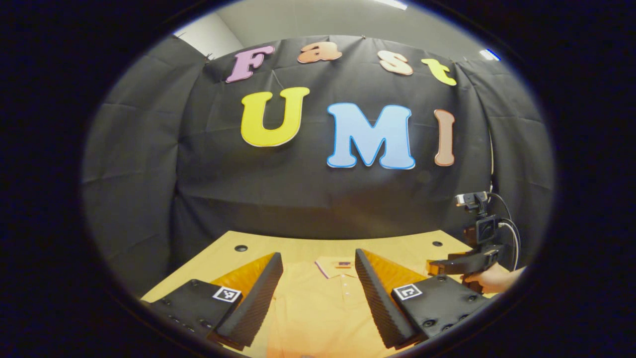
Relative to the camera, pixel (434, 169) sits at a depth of 60.3 centimetres.
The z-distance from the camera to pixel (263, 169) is 67.6 centimetres.
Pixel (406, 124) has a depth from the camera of 58.9 centimetres.
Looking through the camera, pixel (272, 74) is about 63.9 centimetres away.
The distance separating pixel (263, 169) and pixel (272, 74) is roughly 59.9 centimetres.
